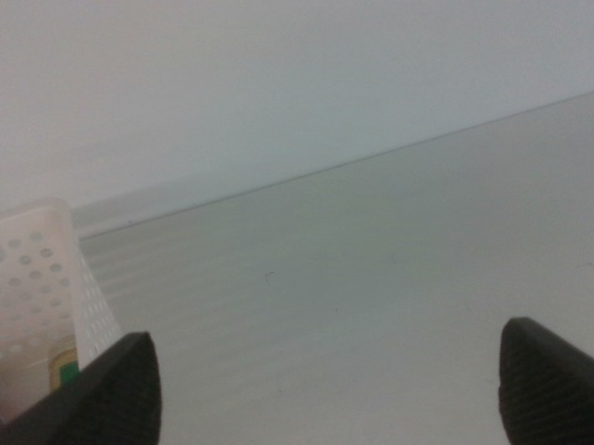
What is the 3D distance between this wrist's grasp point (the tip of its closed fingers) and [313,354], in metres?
0.329

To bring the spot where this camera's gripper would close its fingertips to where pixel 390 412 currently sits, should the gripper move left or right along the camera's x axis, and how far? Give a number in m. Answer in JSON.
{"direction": "right", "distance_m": 0.058}

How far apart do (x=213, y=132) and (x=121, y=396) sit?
459 millimetres

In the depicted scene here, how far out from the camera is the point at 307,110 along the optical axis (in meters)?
0.552

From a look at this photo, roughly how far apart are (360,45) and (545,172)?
22.1cm

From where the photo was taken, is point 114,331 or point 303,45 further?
point 303,45

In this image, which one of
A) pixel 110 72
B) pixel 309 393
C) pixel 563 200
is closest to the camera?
pixel 309 393

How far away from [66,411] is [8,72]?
1.438 feet

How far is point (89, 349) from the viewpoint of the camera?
1.048ft

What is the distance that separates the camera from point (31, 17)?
1.404 feet

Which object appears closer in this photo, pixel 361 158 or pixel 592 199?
pixel 592 199

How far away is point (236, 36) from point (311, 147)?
144 millimetres

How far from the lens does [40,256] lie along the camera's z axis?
0.396 meters

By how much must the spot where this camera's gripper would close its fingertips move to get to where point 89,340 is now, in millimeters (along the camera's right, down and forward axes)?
(-126, 36, 206)

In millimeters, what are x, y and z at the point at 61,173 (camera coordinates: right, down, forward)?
(-218, -45, 528)

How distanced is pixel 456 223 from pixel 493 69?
179mm

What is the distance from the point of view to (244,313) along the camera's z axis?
0.478m

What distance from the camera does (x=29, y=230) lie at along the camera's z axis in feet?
1.251

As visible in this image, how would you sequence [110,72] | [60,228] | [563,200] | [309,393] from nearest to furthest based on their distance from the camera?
[60,228], [309,393], [110,72], [563,200]

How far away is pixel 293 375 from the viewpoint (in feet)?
1.409

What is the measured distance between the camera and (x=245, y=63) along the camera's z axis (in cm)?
50.3

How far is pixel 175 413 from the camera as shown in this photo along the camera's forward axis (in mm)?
420

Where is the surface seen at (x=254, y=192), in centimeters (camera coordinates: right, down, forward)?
(-4.5, -3.2, 58.9)

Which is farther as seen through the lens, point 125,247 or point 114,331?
point 125,247

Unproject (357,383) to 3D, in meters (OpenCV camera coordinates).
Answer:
(0.045, 0.120, 0.417)

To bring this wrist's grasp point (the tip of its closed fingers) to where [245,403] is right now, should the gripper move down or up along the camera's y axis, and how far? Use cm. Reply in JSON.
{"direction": "down", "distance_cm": 10.4}

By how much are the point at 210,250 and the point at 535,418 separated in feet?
1.484
